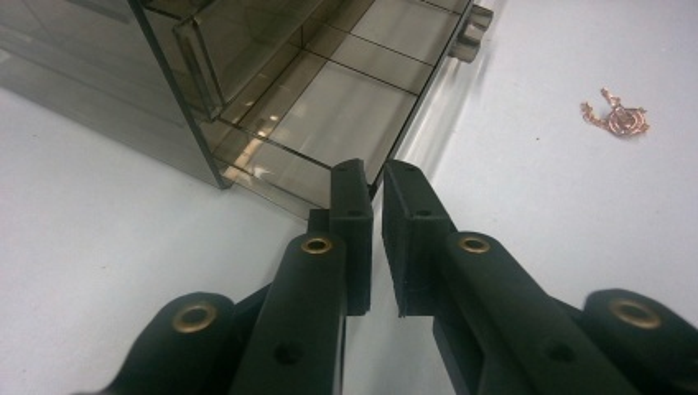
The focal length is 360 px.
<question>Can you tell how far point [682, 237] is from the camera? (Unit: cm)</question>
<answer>roughly 13.5 cm</answer>
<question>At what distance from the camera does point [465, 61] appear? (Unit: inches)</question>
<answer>roughly 7.0 in</answer>
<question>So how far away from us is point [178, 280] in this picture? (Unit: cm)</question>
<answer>roughly 11.9 cm</answer>
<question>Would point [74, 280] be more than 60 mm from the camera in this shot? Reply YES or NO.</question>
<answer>YES</answer>
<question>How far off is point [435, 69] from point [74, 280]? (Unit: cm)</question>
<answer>roughly 17.1 cm</answer>
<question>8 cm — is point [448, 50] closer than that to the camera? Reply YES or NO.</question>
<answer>NO</answer>
